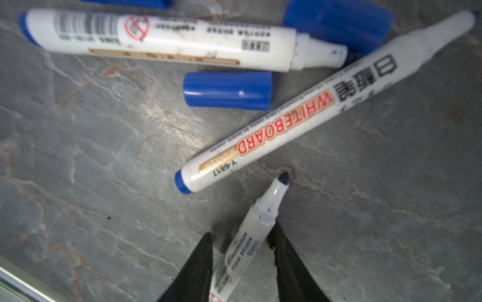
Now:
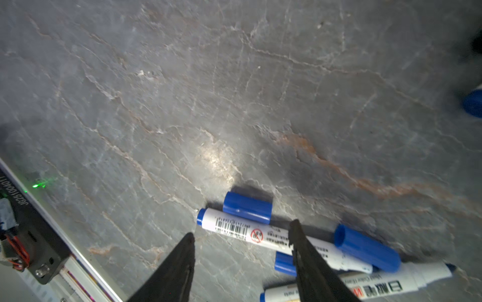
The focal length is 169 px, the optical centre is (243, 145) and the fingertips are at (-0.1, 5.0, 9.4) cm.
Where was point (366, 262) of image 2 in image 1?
[337, 43]
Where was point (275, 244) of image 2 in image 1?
[172, 34]
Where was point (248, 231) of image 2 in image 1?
[122, 23]
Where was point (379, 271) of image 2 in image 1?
[358, 58]
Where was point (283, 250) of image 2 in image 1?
[191, 47]
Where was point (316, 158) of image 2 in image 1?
out of view
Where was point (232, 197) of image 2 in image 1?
out of view
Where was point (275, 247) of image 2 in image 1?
[175, 45]
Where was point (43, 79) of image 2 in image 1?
out of view
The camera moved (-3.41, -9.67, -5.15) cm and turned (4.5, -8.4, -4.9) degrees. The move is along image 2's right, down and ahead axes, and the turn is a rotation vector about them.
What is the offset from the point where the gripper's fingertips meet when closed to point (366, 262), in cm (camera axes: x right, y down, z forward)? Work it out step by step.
Same point in image 1: (337, 43)
Lens distortion: small
Without the rotation = (337, 43) rotated by (-4.5, 8.4, 4.9) degrees = (376, 61)
Disparity in y = 61 - 262 = -201 px
Pixels from centre = 61 - 145 = -84 px
Depth = (focal length * move down - pixels from centre * move ahead) / disparity = (169 * (-9.67) - (-84) * (-5.15)) / (-201) = (-1634.23 - 432.6) / (-201) = -2066.83 / (-201) = 10.3 cm
Right of the camera: about 7.5 cm
Down from the camera: about 6.7 cm
Offset = (right, down, depth) - fingertips = (7.5, 6.7, 10.3) - (-0.1, 5.0, 9.4) = (7.6, 1.7, 0.9) cm
Would the fingertips close on that exact spot? no
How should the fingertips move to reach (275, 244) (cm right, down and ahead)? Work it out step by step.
Same point in image 1: (172, 34)
Lens distortion: small
Without the rotation = (172, 34) rotated by (-4.5, 8.4, 4.9) degrees = (210, 52)
Disparity in y = 52 - 244 = -192 px
Pixels from centre = 52 - 145 = -93 px
Depth = (focal length * move down - pixels from centre * move ahead) / disparity = (169 * (-9.67) - (-93) * (-5.15)) / (-192) = (-1634.23 - 478.95) / (-192) = -2113.18 / (-192) = 11.0 cm
Right of the camera: about 2.0 cm
Down from the camera: about 6.0 cm
Offset = (right, down, depth) - fingertips = (2.0, 6.0, 11.0) - (-0.1, 5.0, 9.4) = (2.1, 1.0, 1.6) cm
Would the fingertips close on that exact spot? maybe
